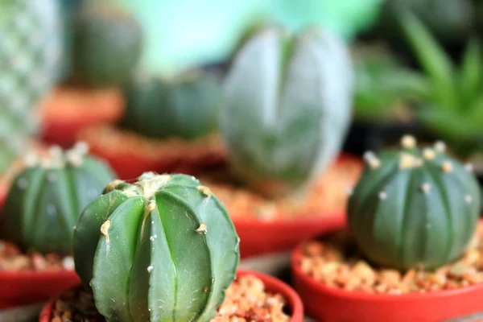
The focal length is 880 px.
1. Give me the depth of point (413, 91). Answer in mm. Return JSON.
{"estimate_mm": 571}
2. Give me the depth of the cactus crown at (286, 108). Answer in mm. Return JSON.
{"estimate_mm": 459}
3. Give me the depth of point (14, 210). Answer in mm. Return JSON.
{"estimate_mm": 400}
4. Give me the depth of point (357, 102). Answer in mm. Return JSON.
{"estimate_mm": 609}
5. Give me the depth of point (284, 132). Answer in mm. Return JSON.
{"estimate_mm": 461}
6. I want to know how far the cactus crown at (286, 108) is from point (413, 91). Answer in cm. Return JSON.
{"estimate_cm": 14.3}
